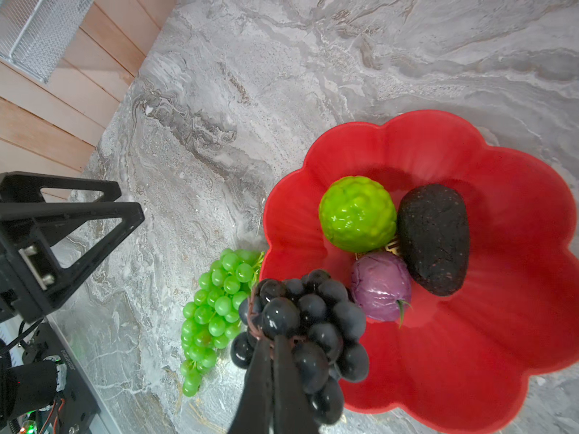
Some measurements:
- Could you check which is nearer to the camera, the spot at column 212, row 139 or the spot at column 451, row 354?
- the spot at column 451, row 354
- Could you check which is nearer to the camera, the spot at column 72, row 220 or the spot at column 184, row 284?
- the spot at column 72, row 220
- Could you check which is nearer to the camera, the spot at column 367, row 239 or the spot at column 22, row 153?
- the spot at column 367, row 239
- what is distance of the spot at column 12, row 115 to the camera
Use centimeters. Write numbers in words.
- forty-one centimetres
